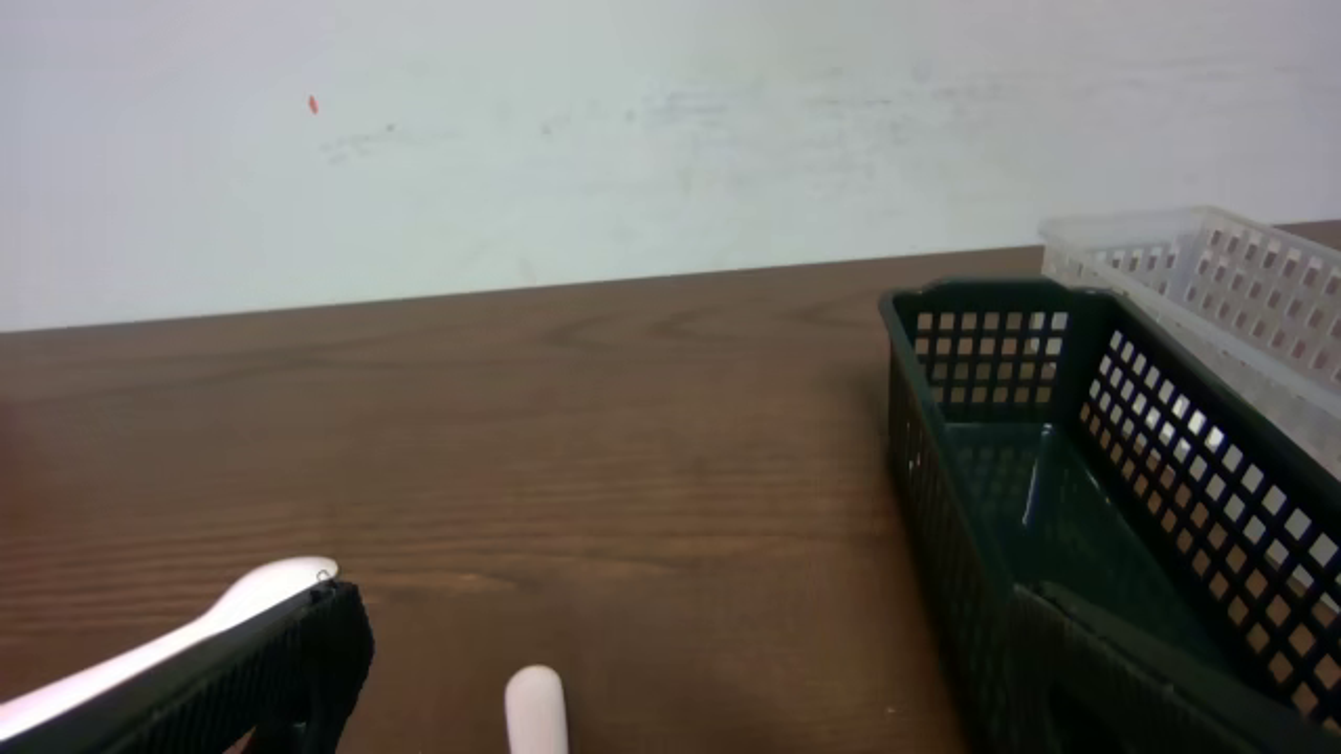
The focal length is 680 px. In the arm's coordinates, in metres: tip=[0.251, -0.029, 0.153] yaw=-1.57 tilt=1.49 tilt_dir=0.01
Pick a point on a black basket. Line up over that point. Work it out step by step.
Black basket: pixel (1090, 503)
Going straight down, the gripper lands: below the picture
Error right in the picture ≈ 0.204 m
Error up in the picture ≈ 0.198 m
Picture right, in the arm's axes = (cos(yaw), sin(yaw)) = (cos(-1.57), sin(-1.57)) = (0.001, -1.000)
Picture up, in the arm's axes = (-sin(yaw), cos(yaw)) = (1.000, 0.001)
Move = error right * picture right + error up * picture up = 0.204 * (0.001, -1.000) + 0.198 * (1.000, 0.001) = (0.198, -0.204) m
Goal = tip + move = (0.251, -0.029) + (0.198, -0.204) = (0.449, -0.233) m
Distance to move = sqrt(0.198^2 + (-0.204)^2) = 0.284 m
Already lined up (within 0.02 m)? 0.284 >= 0.02, so no
